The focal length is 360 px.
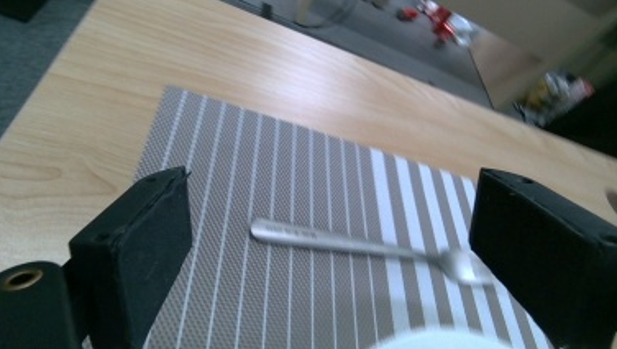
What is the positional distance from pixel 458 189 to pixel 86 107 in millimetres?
274

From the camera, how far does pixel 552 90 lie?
219.7 cm

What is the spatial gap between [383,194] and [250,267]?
11.5 centimetres

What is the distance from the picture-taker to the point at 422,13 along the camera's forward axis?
2.265 m

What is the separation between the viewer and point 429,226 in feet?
0.848

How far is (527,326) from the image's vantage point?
0.804 feet

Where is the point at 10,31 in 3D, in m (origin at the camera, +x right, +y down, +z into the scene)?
(-0.838, -0.402, 0.967)

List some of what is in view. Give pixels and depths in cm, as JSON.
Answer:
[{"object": "fork", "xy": [366, 244], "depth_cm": 21.9}, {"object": "striped mat", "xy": [292, 285], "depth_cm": 19.0}]

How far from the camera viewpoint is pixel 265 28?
1.006 feet

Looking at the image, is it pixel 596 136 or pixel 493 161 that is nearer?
pixel 493 161

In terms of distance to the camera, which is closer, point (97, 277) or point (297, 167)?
point (97, 277)

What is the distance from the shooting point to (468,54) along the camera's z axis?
2.216 meters

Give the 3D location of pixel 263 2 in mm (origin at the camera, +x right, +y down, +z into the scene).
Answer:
(-212, -808, 1643)

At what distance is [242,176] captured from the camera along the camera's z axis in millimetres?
215

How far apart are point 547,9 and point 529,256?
1835 mm

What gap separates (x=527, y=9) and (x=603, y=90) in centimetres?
46.0

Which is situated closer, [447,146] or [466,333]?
[466,333]

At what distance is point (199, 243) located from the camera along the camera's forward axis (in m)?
0.182
